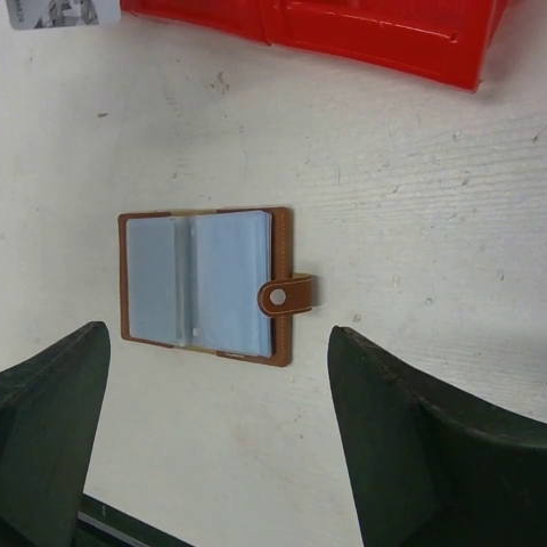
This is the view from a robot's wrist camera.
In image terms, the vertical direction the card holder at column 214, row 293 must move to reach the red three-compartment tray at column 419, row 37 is up.
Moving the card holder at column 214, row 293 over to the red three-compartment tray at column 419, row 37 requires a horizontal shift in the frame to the right.
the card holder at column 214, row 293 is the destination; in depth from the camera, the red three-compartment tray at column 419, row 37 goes farther
